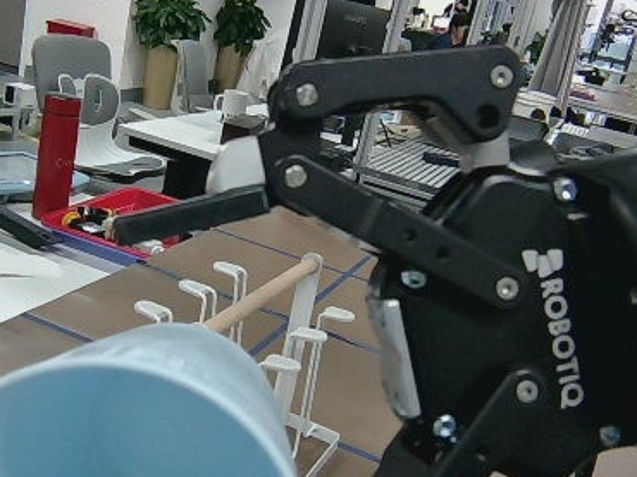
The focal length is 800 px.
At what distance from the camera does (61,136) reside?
4.229 ft

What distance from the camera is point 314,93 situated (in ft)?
0.64

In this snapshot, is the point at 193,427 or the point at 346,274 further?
the point at 346,274

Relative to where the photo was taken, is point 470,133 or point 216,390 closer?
point 216,390

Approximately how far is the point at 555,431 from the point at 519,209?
5.4cm

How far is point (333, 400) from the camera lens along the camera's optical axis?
84.4cm

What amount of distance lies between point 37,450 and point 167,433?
3.5 centimetres

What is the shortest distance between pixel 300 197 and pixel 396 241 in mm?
26

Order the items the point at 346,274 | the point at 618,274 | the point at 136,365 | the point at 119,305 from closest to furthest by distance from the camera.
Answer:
the point at 136,365
the point at 618,274
the point at 119,305
the point at 346,274

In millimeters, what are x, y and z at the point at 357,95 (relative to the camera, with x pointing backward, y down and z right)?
(-199, -35, 9)

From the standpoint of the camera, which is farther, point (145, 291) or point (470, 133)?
point (145, 291)

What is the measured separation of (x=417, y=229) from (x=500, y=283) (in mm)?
23

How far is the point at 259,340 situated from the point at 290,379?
0.896ft

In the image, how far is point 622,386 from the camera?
0.20m

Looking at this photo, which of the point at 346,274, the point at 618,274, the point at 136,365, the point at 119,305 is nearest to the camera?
the point at 136,365

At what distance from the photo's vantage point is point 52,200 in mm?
1319

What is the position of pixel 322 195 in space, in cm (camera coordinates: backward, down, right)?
(-19.4, -1.0, 0.1)

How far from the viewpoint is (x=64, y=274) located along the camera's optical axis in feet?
3.84

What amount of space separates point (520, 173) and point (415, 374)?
0.188 feet

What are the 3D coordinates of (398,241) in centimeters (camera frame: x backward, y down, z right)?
(-19.2, 0.1, 1.9)

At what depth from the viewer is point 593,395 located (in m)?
0.20

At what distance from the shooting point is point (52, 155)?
50.84 inches

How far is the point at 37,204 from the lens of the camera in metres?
1.32
